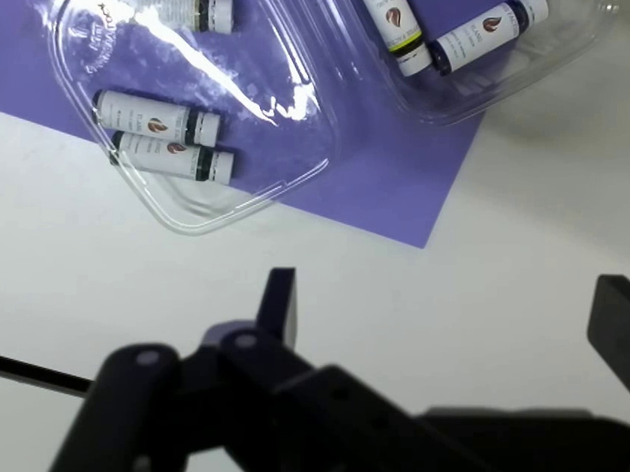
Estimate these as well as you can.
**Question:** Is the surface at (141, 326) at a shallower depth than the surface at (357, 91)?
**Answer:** no

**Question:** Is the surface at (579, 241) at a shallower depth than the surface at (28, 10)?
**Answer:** no

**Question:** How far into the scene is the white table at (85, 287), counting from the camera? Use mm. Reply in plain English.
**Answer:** 426 mm, roughly.

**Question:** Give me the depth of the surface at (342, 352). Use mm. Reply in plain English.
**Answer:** 461 mm, roughly.

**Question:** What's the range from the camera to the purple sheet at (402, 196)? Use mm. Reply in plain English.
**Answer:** Depth: 413 mm.

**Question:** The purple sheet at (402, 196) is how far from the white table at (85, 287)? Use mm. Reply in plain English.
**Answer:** ~248 mm

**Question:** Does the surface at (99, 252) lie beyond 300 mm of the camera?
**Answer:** yes

